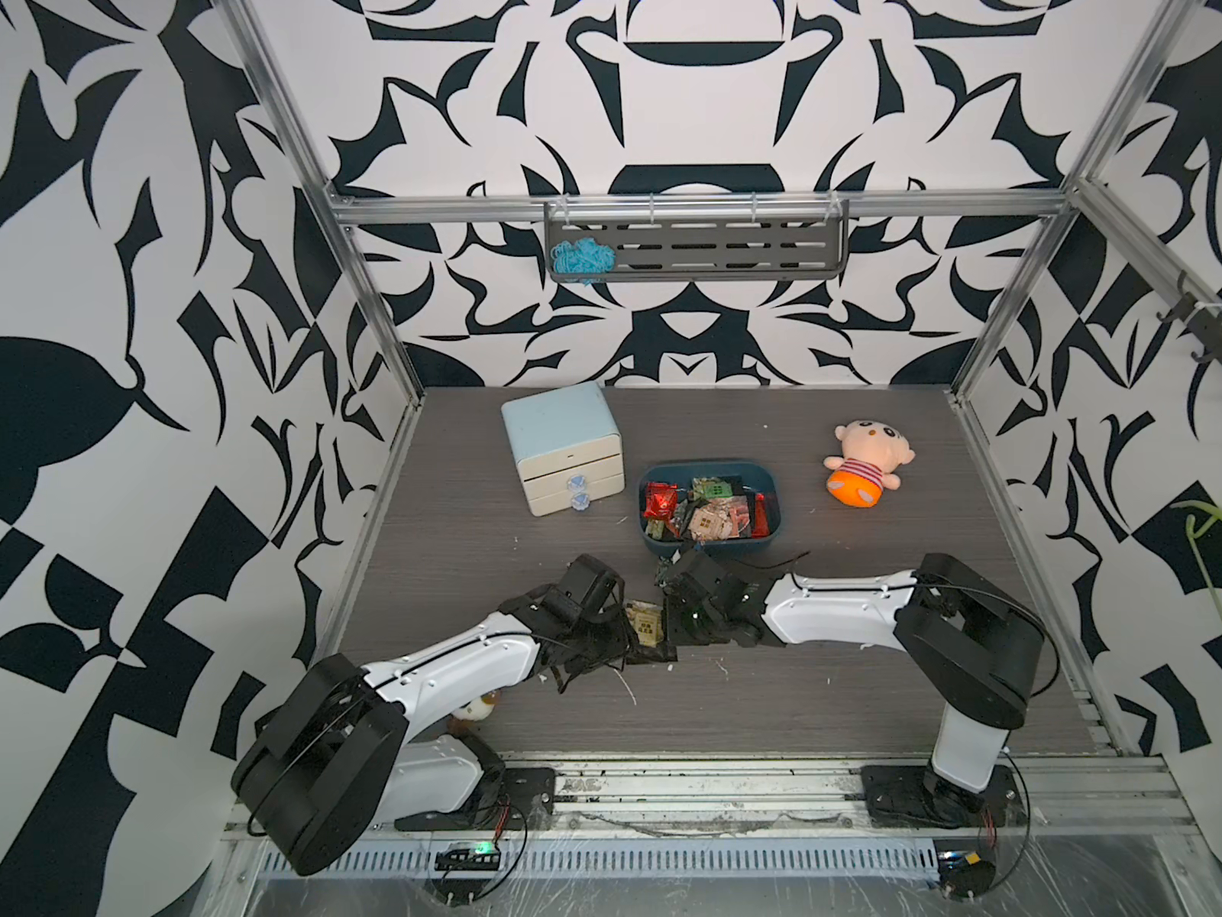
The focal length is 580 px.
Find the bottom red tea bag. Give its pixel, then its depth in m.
(760, 530), 0.985 m
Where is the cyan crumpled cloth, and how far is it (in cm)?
(582, 260), 92.1 cm
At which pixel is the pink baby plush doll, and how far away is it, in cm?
(873, 452), 102.5 cm
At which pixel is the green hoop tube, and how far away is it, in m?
(1191, 523), 0.723 m
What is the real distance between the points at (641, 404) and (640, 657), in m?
0.55
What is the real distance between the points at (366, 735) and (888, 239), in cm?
102.4
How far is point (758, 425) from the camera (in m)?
1.16
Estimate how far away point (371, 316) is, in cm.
109.2
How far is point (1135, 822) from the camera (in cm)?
74.0
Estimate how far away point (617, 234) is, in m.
0.95
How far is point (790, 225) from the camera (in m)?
0.99
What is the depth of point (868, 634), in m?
0.55
